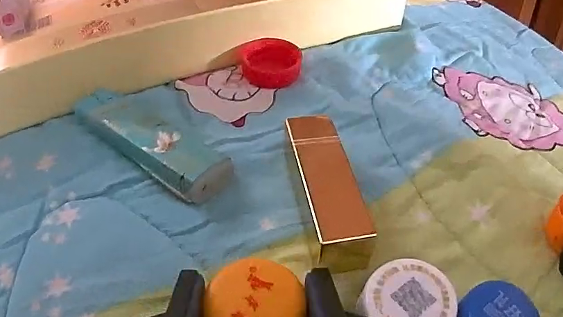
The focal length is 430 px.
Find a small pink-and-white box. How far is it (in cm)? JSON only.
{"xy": [15, 14], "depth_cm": 24.6}
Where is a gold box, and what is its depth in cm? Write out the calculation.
Position in the image: (328, 187)
Endpoints: (305, 198), (359, 185)
Apparent span = sqrt((359 - 305)^2 + (198 - 185)^2) = 56 px
Real span ≈ 1.9 cm
Depth = focal length * real span / apparent span = 430 * 1.9 / 56 = 14.6 cm
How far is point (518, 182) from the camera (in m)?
0.16
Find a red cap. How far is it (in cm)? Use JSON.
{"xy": [272, 62], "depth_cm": 21.2}
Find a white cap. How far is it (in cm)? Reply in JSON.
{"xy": [408, 303], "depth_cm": 11.1}
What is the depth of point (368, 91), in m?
0.20
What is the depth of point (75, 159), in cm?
16.9
